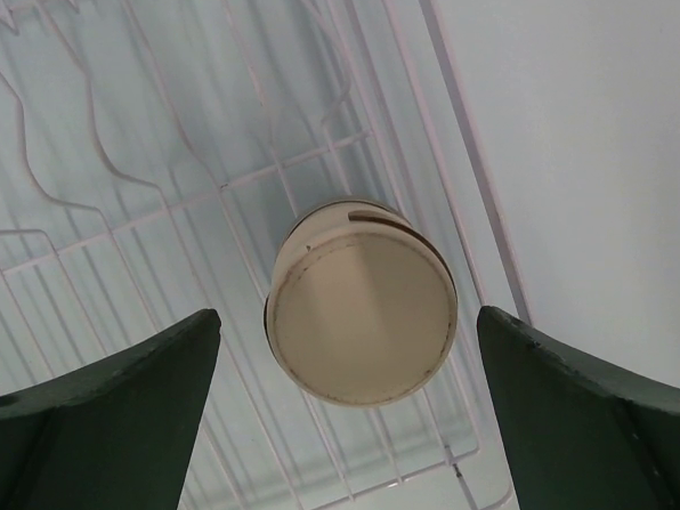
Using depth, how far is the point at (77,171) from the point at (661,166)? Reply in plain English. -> The point at (77,171) and the point at (661,166) sit about 32.1 centimetres from each other.
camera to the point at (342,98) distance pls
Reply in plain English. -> The camera sees the point at (342,98) at a depth of 23.7 centimetres.
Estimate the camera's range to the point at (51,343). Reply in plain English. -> Relative to the camera, the point at (51,343) sits at a depth of 25.6 centimetres.
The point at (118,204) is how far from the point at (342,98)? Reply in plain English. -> The distance from the point at (342,98) to the point at (118,204) is 13.4 centimetres.
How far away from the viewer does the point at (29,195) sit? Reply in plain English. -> The camera sees the point at (29,195) at a depth of 24.4 centimetres.
